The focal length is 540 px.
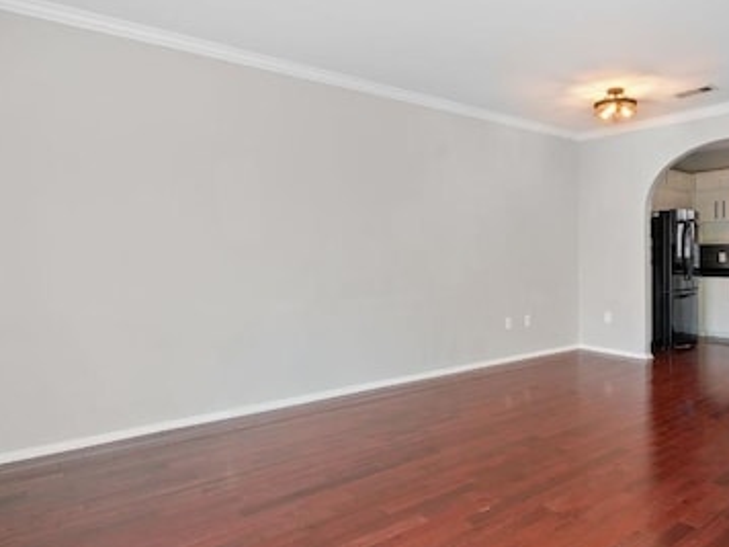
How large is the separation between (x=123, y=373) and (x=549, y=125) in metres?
4.82

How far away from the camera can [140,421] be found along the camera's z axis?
388 centimetres

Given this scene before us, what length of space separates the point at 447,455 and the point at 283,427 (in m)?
1.24

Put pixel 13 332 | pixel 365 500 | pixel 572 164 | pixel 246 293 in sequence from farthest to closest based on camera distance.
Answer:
pixel 572 164 → pixel 246 293 → pixel 13 332 → pixel 365 500

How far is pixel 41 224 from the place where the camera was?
358cm

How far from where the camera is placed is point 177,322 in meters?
3.98

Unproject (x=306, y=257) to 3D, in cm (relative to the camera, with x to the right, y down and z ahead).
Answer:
(-42, -14, 445)

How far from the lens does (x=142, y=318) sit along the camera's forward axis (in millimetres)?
3868

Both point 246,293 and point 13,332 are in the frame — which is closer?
point 13,332

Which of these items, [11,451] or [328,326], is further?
[328,326]

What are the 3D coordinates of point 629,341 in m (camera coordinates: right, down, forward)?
(3.08, 0.78, 5.82)

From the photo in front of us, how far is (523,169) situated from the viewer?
585 centimetres

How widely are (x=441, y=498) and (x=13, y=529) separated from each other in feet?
6.29

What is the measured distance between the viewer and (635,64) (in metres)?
3.84

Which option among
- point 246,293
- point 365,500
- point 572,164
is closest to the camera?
point 365,500

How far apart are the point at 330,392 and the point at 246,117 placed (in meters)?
2.25

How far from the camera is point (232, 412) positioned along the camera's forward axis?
13.7 feet

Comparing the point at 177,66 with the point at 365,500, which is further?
the point at 177,66

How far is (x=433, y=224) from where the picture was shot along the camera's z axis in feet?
16.9

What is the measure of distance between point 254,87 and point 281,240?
1166 millimetres

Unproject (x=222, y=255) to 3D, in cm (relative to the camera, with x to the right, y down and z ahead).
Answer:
(-97, -14, 411)

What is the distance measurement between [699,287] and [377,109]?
523cm

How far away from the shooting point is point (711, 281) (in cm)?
669
